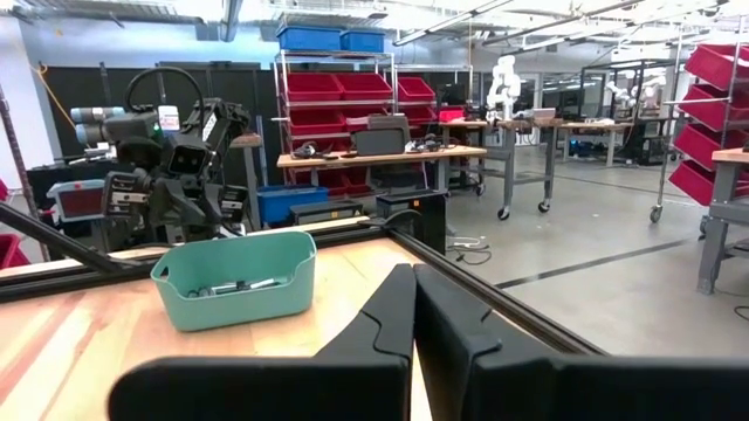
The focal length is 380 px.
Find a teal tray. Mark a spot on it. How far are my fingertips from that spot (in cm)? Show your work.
Where the fingertips would meet: pixel (414, 277), depth ≈ 10.9 cm
Teal tray: pixel (259, 257), depth ≈ 58.5 cm
Forward = object depth - fingertip depth = 58.5 - 10.9 = 47.6 cm
Right of the fingertips ≈ -19.4 cm
Down from the fingertips ≈ 5.1 cm
Distance = √(forward² + right² + down²) = √(47.6² + (-19.4)² + 5.1²) = 51.7 cm
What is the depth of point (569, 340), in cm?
40.3
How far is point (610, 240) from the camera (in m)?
3.12
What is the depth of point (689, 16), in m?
4.99
